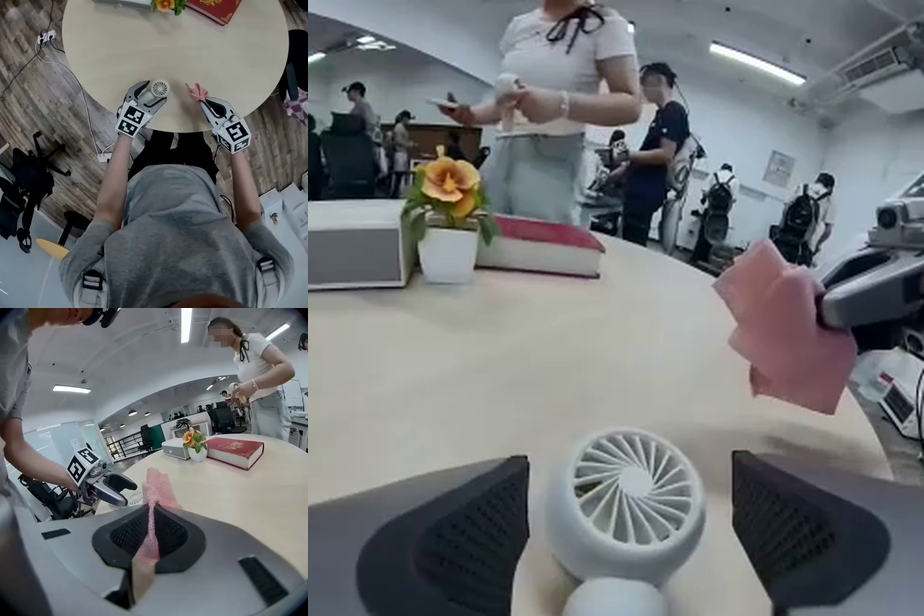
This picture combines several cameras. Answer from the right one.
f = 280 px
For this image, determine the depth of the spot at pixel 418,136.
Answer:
Approx. 376 cm
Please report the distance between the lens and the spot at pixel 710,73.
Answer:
Approx. 352 cm
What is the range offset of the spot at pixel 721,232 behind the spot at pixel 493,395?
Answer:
Approx. 353 cm
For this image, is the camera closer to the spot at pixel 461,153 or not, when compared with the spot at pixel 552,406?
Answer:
Nope
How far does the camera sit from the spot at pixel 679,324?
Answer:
Approx. 36 cm
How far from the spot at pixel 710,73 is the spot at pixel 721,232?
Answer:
Approx. 260 cm
